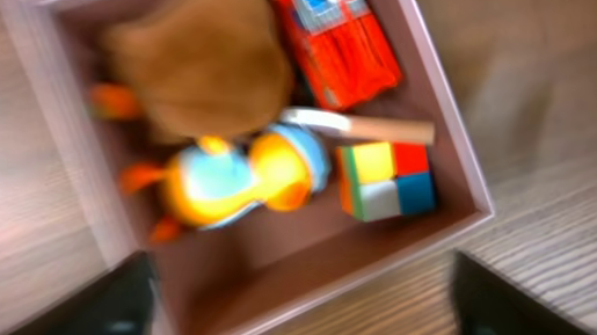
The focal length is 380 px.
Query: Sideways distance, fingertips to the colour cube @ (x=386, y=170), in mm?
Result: right: 52
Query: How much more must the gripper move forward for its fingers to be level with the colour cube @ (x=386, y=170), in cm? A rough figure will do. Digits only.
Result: 14
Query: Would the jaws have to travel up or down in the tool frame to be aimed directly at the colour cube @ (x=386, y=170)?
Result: down
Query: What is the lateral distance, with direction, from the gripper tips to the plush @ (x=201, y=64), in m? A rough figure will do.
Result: left: 0.05
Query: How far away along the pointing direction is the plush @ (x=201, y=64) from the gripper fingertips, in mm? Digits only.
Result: 123
